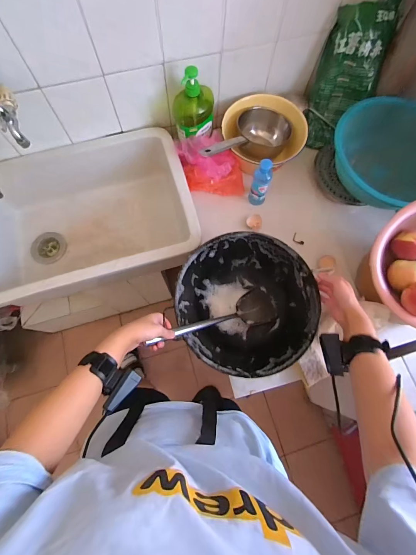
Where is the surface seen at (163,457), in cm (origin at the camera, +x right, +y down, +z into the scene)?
(-5.2, 21.0, 34.8)

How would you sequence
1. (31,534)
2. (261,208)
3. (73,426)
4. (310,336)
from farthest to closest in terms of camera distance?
1. (261,208)
2. (310,336)
3. (73,426)
4. (31,534)

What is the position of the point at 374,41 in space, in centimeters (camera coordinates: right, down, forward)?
(41.0, -58.2, 66.7)

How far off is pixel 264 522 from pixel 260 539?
2.0 centimetres

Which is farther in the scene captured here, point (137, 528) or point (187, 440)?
point (187, 440)

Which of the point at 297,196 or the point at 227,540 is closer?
the point at 227,540

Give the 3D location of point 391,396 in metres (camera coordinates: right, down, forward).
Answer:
(0.262, 0.168, 0.418)

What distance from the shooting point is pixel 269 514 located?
0.942ft

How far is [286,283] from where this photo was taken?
0.72 m

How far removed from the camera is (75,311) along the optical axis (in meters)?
1.20

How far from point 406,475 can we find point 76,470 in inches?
14.21

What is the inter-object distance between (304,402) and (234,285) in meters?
0.85

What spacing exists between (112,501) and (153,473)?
0.05 meters

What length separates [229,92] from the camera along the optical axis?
777 millimetres

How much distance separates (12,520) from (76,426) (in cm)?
17.5

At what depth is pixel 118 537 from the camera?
0.743 feet

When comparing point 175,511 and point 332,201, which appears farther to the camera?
point 332,201

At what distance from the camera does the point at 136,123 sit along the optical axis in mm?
786

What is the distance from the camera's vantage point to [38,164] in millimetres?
805

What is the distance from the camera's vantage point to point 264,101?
0.74m

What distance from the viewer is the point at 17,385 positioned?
4.292 ft

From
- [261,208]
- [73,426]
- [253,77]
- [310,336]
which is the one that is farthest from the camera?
[261,208]

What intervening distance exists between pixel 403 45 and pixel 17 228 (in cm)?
113.1
